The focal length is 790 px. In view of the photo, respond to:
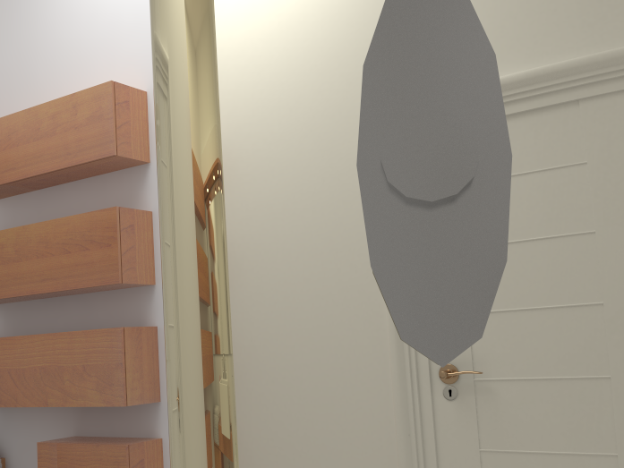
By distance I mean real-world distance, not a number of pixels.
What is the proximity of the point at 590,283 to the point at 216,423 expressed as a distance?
4.1 inches

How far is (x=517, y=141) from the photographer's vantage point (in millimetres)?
220

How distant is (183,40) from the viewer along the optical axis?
221mm

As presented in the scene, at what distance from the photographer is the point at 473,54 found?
0.72 ft

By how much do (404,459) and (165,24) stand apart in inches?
5.4

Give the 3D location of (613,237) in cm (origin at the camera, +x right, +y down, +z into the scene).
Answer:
(8, 0, 21)

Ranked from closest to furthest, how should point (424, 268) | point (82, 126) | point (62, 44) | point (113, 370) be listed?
point (424, 268)
point (113, 370)
point (82, 126)
point (62, 44)

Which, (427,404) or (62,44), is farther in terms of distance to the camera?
(62,44)

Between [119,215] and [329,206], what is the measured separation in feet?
7.70

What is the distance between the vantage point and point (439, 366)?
214mm

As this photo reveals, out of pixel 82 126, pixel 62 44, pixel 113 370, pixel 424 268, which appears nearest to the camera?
pixel 424 268

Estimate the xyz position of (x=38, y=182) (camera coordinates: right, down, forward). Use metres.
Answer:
(-0.98, -0.19, 2.81)

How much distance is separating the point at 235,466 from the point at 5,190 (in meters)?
2.92

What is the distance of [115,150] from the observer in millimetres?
2509

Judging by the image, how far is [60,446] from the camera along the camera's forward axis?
8.31ft

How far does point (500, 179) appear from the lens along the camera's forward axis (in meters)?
0.21

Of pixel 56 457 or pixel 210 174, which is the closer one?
pixel 210 174

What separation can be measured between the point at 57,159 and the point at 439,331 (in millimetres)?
2609

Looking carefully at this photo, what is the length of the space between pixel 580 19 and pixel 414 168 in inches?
2.5

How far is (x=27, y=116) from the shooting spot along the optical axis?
9.02ft

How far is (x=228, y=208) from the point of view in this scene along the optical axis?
0.23 metres

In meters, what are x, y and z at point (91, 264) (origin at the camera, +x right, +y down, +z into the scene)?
(-0.71, 0.10, 2.52)

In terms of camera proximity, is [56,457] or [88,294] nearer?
[56,457]
